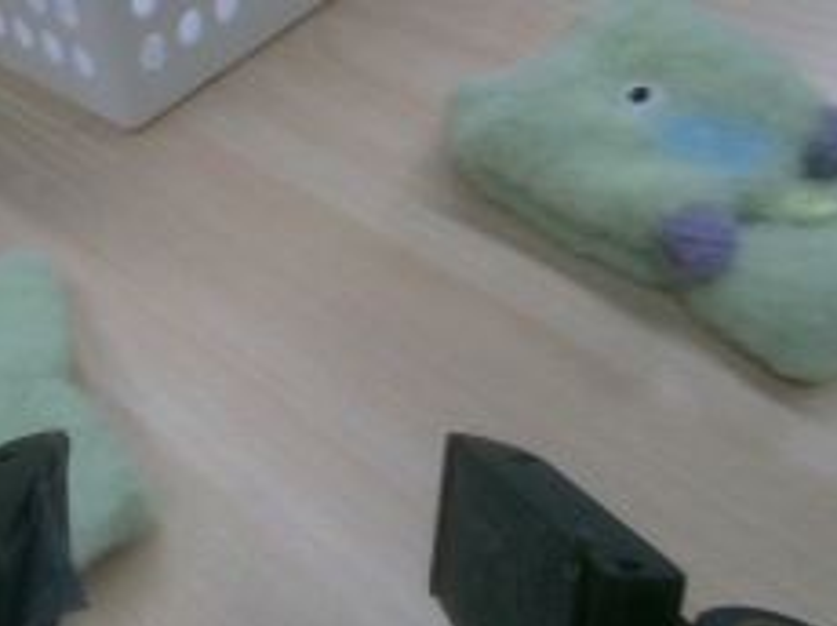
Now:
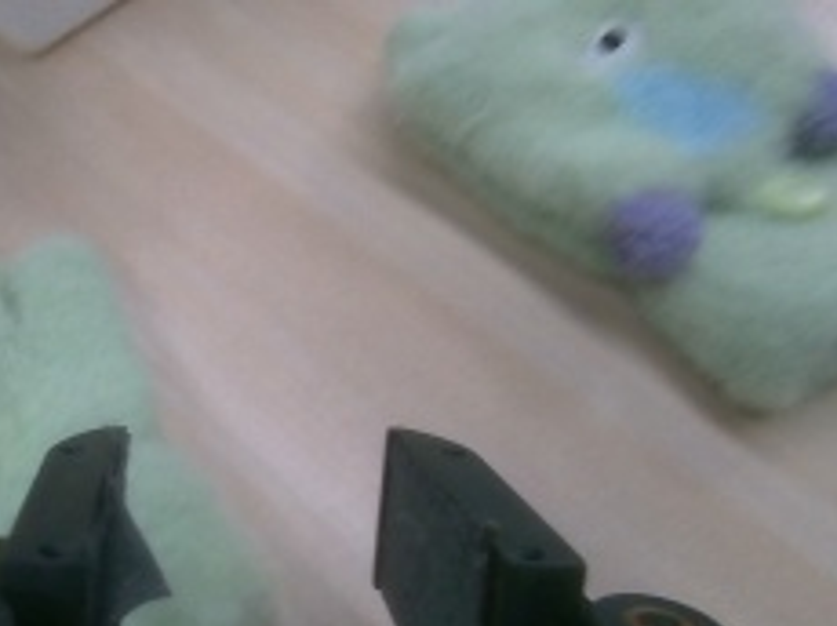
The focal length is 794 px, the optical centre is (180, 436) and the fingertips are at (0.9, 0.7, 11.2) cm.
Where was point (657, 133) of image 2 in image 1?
[691, 162]
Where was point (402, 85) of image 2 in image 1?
[467, 136]
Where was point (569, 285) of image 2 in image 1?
[624, 292]
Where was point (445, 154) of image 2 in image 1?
[507, 191]
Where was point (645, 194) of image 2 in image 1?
[688, 209]
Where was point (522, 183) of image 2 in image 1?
[579, 208]
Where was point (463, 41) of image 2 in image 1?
[518, 98]
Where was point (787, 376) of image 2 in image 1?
[828, 349]
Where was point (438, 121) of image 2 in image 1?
[501, 164]
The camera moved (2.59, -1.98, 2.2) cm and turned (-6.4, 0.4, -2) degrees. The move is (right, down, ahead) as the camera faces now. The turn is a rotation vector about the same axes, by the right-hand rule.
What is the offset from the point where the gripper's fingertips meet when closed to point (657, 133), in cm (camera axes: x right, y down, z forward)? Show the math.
In image 1: (691, 162)
Lens distortion: small
With the camera's turn undone = (691, 162) rotated by (6.4, -0.4, 2) degrees = (717, 79)
Shift in x = 717 − 657 = 60 px
Pixels from centre = 717 − 180 = 537 px
Depth = (focal length × move right − pixels from centre × move ahead) / shift = (794 × 2.59 − 537 × 2.2) / 60 = (2056.46 − 1181.4) / 60 = 875.06 / 60 = 14.6 cm
Right of the camera = (x − centre x) × depth / focal length = (657 − 180) × 14.6 / 794 = 8.8 cm
Down from the camera = (y − centre y) × depth / focal length = (133 − 436) × 14.6 / 794 = -5.6 cm
From the fingertips = (right, down, depth) − fingertips = (8.8, -5.6, 14.6) − (0.9, 0.7, 11.2) = (7.9, -6.3, 3.4) cm
If I closed now, would that point be between the fingertips? no
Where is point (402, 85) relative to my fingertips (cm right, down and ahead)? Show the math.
In image 1: (467, 136)
Lens distortion: small
With the camera's turn undone = (467, 136) rotated by (6.4, -0.4, 2) degrees = (487, 42)
Shift in x = 487 − 402 = 85 px
Pixels from centre = 487 − 180 = 307 px
Depth = (focal length × move right − pixels from centre × move ahead) / shift = (794 × 2.59 − 307 × 2.2) / 85 = (2056.46 − 675.4) / 85 = 1381.06 / 85 = 16.2 cm
Right of the camera = (x − centre x) × depth / focal length = (402 − 180) × 16.2 / 794 = 4.5 cm
Down from the camera = (y − centre y) × depth / focal length = (85 − 436) × 16.2 / 794 = -7.2 cm
From the fingertips = (right, down, depth) − fingertips = (4.5, -7.2, 16.2) − (0.9, 0.7, 11.2) = (3.6, -7.9, 5.0) cm
If I closed now, would that point be between the fingertips? no
